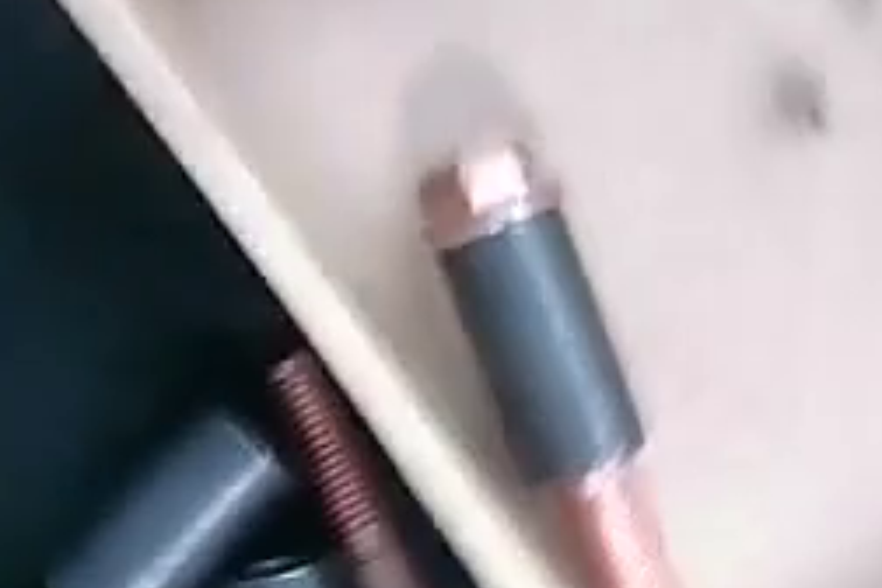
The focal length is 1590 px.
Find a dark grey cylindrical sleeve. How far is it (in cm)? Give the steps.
Pixel: (523, 292)
Edges: (499, 228), (590, 471)
Apparent size = sqrt((590 - 499)^2 + (471 - 228)^2) = 259 px
True size ≈ 3.5 cm
Depth = focal length * true size / apparent size = 1590 * 3.5 / 259 = 21.5 cm
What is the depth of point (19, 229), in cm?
22.7
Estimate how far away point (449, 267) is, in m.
0.219
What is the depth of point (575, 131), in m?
0.225
